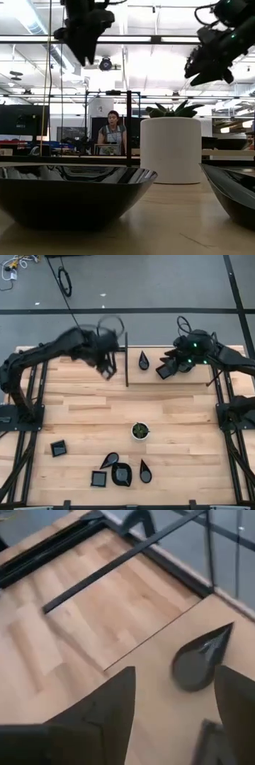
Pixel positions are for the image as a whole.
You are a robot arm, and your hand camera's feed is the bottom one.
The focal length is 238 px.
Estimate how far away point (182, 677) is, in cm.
27.6
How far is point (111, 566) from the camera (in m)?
0.233
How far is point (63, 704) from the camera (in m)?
0.362
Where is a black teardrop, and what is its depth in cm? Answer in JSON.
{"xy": [200, 660], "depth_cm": 28.1}
